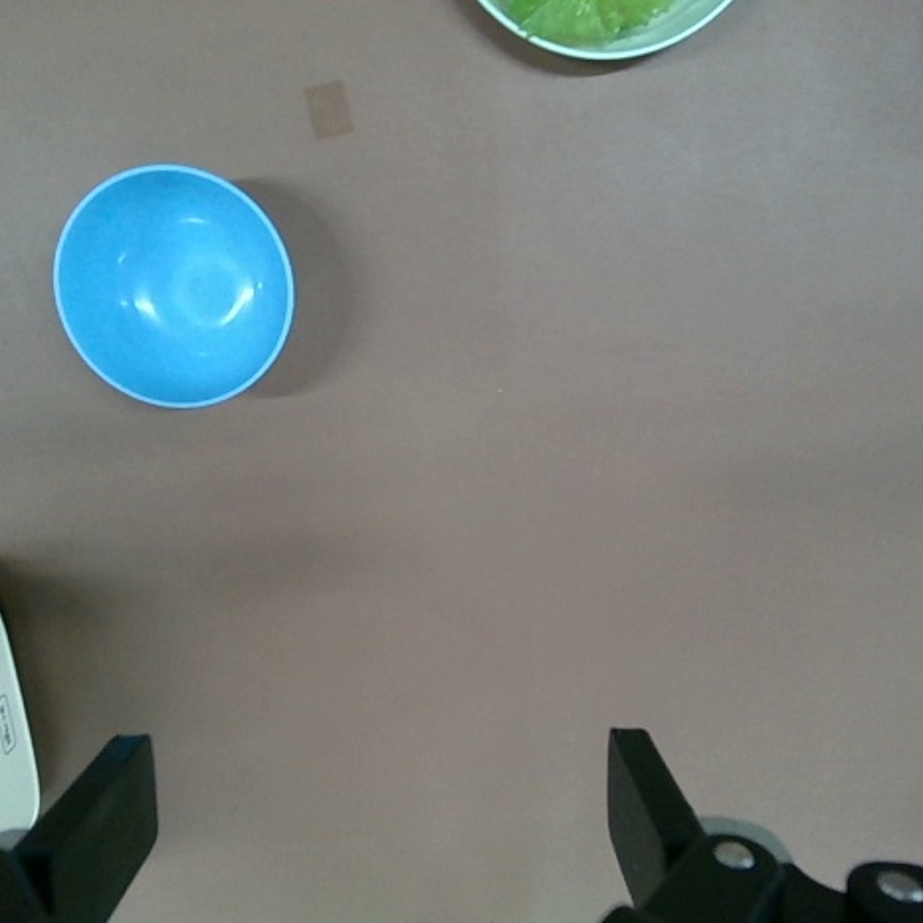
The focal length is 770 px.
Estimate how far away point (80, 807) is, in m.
0.12
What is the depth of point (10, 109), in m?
0.46
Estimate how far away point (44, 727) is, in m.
0.56
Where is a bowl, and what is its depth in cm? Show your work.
Pixel: (175, 288)
Edges: (174, 165), (174, 407)
Span in the image = 407 - 165 = 242 px
Actual span ≈ 13.7 cm
Distance from the camera = focal length × actual span / span in the image = 770 × 13.7 / 242 = 43.6 cm
